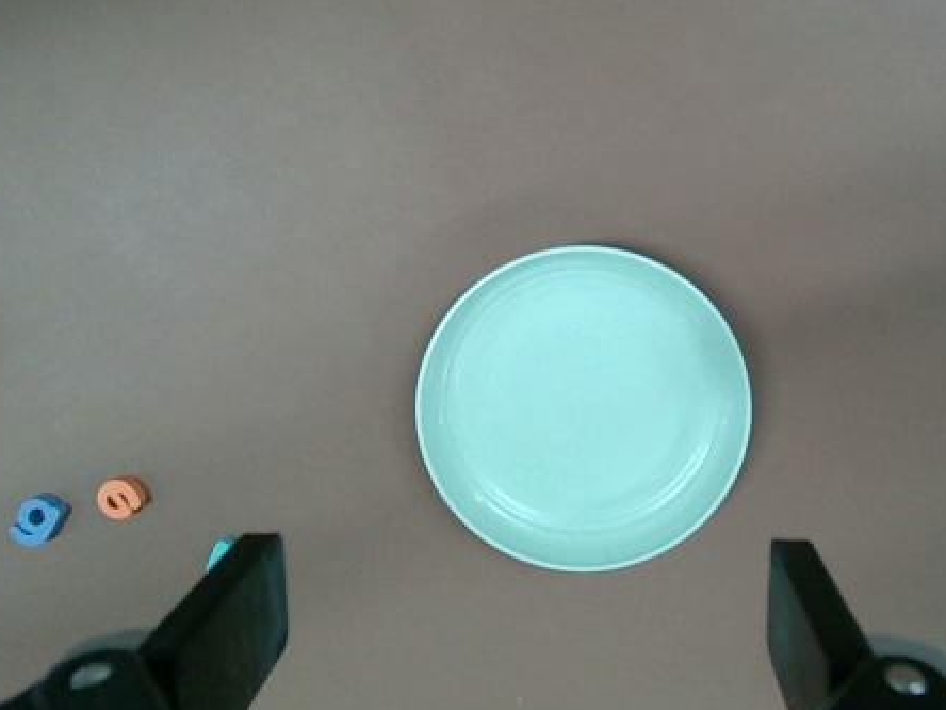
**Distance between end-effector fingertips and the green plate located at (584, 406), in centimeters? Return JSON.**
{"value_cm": 34.6}

